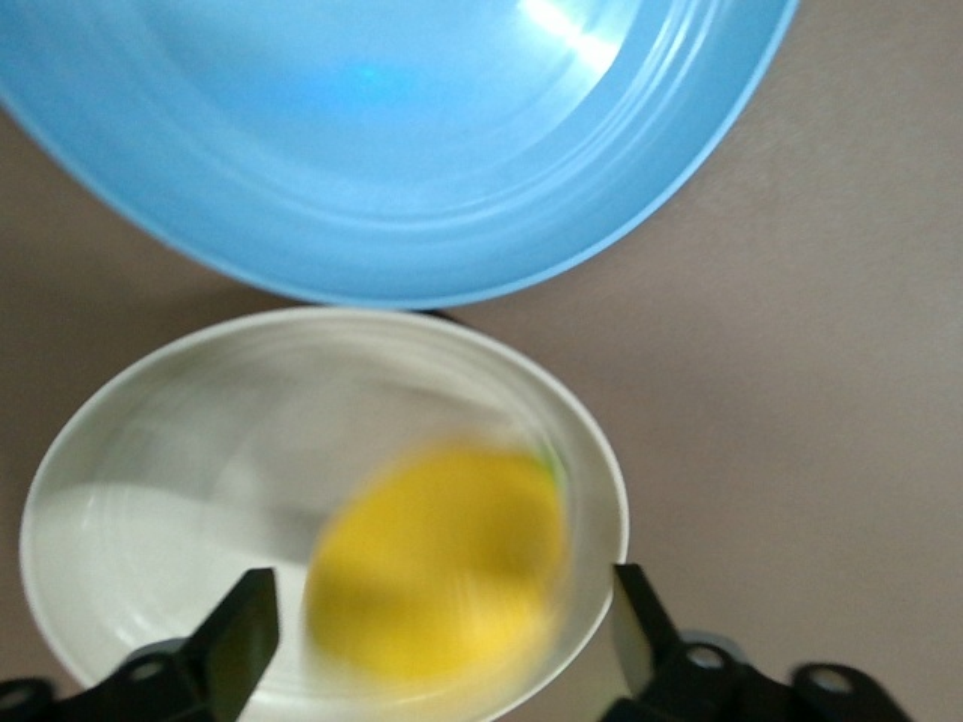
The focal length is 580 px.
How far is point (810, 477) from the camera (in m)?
0.239
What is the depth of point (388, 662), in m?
0.193
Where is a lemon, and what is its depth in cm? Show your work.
Position in the image: (440, 560)
Edge pixels: (309, 568), (565, 568)
Size in pixels = 565 − 309 = 256 px
True size ≈ 8.9 cm
Depth = focal length × true size ÷ size in pixels = 580 × 8.9 ÷ 256 = 20.2 cm
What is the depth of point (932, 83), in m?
0.178
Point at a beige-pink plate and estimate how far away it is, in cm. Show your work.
Position in the image: (136, 497)
Edge pixels: (23, 515), (628, 515)
Size in pixels = 628 − 23 = 605 px
True size ≈ 19.0 cm
Depth = focal length × true size ÷ size in pixels = 580 × 19.0 ÷ 605 = 18.2 cm
